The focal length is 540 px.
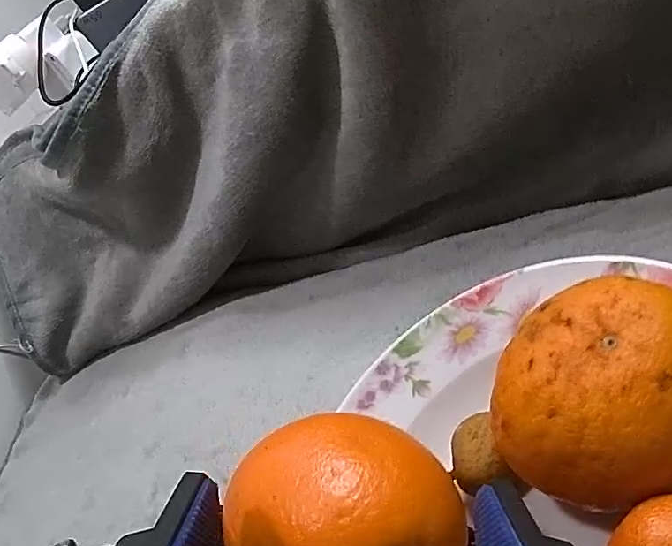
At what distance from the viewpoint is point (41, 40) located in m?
0.346

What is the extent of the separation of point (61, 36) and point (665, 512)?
458 mm

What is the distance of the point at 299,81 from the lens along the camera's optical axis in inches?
10.14

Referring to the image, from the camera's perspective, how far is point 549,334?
0.142m

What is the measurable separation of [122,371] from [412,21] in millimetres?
334

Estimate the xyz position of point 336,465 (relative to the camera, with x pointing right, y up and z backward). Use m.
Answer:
(0.000, -0.046, -0.125)

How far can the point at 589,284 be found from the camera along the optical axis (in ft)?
0.487

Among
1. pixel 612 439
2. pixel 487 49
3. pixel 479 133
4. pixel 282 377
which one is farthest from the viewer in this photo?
pixel 282 377

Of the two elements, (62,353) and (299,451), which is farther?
(62,353)

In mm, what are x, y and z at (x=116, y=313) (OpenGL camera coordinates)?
(-179, -29, -418)

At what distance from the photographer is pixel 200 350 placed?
1.180 feet

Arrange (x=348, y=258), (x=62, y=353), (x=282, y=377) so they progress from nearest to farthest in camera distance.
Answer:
(x=282, y=377)
(x=348, y=258)
(x=62, y=353)

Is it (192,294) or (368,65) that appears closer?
(368,65)

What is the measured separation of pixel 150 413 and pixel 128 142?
0.584ft

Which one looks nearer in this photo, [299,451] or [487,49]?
[299,451]

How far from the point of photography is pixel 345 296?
315mm

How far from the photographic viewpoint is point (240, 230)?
1.090ft

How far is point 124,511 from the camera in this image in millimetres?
285

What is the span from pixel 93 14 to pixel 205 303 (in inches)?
9.73

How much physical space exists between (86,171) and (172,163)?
5.9cm

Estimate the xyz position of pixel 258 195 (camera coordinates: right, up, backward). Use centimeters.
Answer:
(-4.5, 4.5, -31.1)

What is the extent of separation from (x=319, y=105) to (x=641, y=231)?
168 millimetres

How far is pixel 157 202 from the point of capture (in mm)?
354
